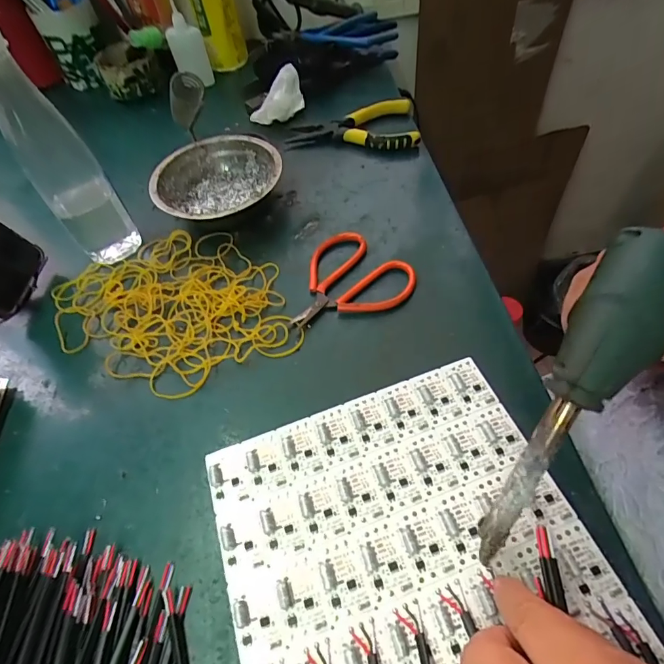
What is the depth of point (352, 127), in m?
0.445
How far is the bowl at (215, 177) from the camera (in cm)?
41.7
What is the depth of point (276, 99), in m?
0.469
